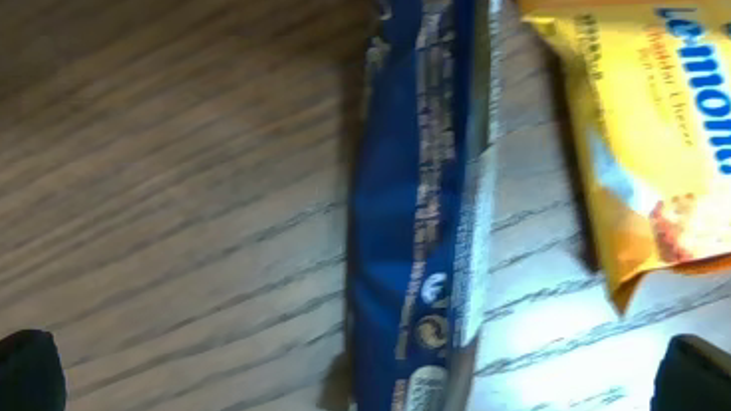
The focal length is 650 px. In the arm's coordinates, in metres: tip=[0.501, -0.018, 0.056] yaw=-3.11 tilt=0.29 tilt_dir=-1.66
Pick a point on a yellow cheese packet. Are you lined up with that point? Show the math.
Yellow cheese packet: pixel (726, 181)
Spot straight below the gripper: (339, 233)
Error right in the image: about 0.080 m
Error up in the image: about 0.019 m
Image right, in the arm's axes = (cos(yaw), sin(yaw)) = (cos(-3.11), sin(-3.11)) = (-1.000, -0.032)
Image up, in the arm's axes = (-sin(yaw), cos(yaw)) = (0.032, -1.000)
Move = error right * image right + error up * image up = 0.080 * (-1.000, -0.032) + 0.019 * (0.032, -1.000) = (-0.079, -0.022) m
Target = tip + move = (0.501, -0.018) + (-0.079, -0.022) = (0.422, -0.040) m
Distance to move = sqrt((-0.079)^2 + (-0.022)^2) = 0.082 m
Lined up (within 0.02 m)? 0.082 >= 0.02, so no
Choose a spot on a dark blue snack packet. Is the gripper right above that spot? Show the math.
Dark blue snack packet: pixel (424, 161)
Spot straight below the gripper: (339, 233)
Error right in the image: about 0.017 m
Error up in the image: about 0.022 m
Image right, in the arm's axes = (cos(yaw), sin(yaw)) = (cos(-3.11), sin(-3.11)) = (-1.000, -0.032)
Image up, in the arm's axes = (-sin(yaw), cos(yaw)) = (0.032, -1.000)
Move = error right * image right + error up * image up = 0.017 * (-1.000, -0.032) + 0.022 * (0.032, -1.000) = (-0.016, -0.023) m
Target = tip + move = (0.501, -0.018) + (-0.016, -0.023) = (0.485, -0.041) m
Distance to move = sqrt((-0.016)^2 + (-0.023)^2) = 0.028 m
Lined up (within 0.02 m)? 0.028 >= 0.02, so no
